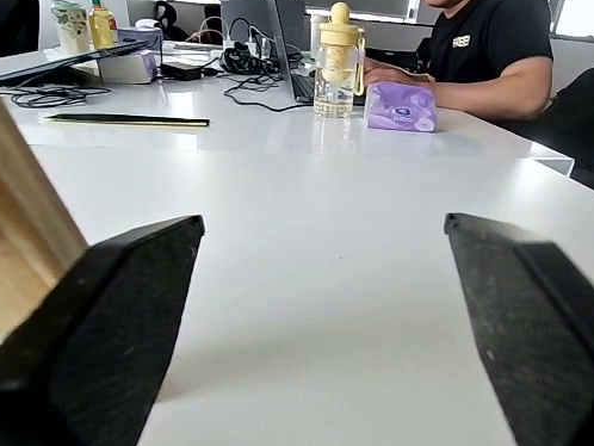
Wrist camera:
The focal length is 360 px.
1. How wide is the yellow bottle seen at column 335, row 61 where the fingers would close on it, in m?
approximately 0.08 m
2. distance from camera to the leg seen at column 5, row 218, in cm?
approximately 9 cm
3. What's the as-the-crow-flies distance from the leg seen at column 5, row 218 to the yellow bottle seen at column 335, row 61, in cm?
approximately 59 cm
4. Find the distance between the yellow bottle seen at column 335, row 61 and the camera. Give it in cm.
approximately 62 cm
